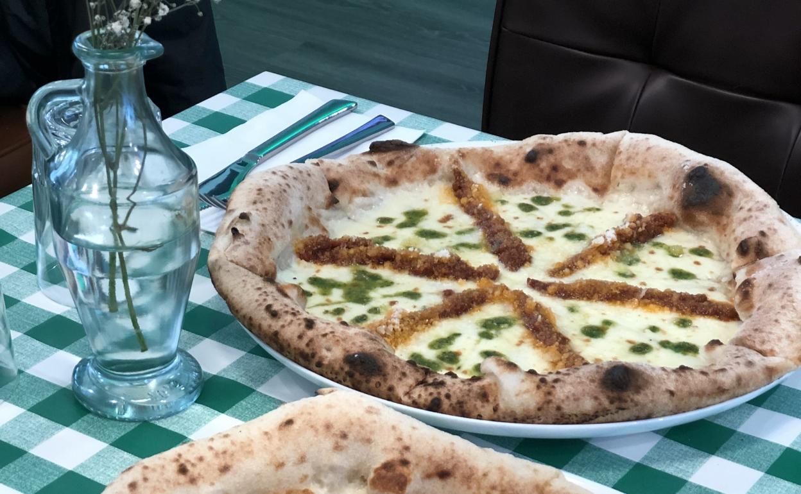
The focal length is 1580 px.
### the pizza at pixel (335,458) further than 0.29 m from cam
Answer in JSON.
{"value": true}

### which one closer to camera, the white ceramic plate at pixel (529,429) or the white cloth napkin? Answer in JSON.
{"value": "white ceramic plate"}

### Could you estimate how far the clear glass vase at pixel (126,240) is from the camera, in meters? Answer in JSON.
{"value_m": 0.746}

